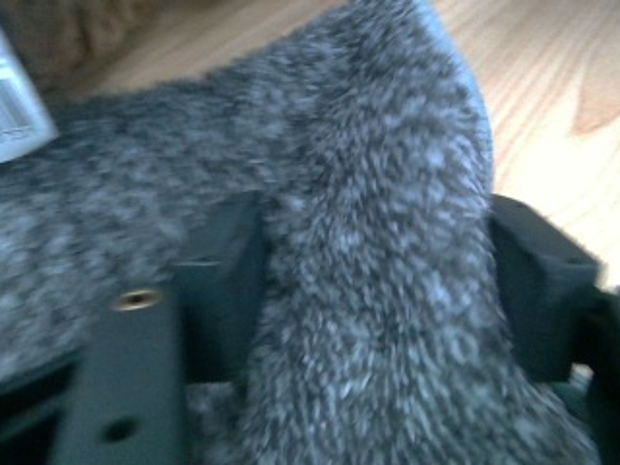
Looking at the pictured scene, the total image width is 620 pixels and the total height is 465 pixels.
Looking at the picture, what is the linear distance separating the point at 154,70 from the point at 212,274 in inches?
3.93

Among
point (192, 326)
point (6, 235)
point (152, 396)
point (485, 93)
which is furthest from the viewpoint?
point (485, 93)

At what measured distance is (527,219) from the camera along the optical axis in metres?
0.082

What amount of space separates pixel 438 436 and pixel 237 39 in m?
0.143

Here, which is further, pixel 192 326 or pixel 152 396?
pixel 192 326

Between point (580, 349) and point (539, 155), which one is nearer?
point (580, 349)

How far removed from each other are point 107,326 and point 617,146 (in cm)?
14.2

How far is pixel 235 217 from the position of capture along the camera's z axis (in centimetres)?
9.1

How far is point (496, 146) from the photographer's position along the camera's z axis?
124 millimetres

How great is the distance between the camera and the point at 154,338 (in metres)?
0.065

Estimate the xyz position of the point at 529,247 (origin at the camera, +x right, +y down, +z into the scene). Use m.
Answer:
(0.040, 0.003, 0.073)

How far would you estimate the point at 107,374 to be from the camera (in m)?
0.059

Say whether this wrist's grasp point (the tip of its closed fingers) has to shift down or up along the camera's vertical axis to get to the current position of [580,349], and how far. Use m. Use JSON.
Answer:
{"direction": "down", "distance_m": 0.025}

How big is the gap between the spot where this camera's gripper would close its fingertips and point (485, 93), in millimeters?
66

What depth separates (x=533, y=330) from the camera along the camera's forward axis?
2.80 inches

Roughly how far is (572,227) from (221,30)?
136 mm

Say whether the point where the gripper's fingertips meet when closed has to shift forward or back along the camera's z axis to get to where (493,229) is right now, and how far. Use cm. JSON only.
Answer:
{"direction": "back", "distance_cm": 2.3}

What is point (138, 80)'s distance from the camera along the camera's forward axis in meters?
0.142

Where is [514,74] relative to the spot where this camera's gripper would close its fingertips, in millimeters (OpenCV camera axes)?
(56, -49, 30)

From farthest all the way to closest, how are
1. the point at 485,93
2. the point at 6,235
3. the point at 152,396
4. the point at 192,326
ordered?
1. the point at 485,93
2. the point at 6,235
3. the point at 192,326
4. the point at 152,396

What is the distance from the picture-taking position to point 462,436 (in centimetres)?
7.0

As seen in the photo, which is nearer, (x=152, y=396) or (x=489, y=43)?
(x=152, y=396)

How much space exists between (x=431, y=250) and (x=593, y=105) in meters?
0.093

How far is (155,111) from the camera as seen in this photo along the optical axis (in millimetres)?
132

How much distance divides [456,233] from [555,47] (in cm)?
10.4

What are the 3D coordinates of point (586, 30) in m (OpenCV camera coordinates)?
(0.100, -0.073, 0.143)

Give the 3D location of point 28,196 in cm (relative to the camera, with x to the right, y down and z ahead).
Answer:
(-7.3, -0.9, 11.5)
